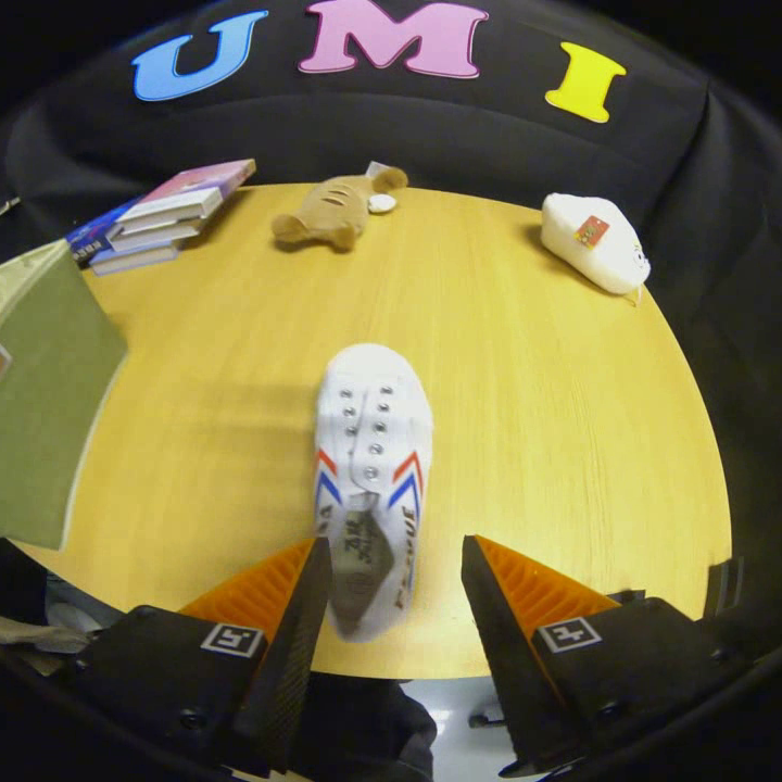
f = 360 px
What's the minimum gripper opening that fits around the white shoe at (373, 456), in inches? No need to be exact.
3
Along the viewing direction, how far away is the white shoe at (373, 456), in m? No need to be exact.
0.22
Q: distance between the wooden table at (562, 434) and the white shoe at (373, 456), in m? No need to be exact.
0.18
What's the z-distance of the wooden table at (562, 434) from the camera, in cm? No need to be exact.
29
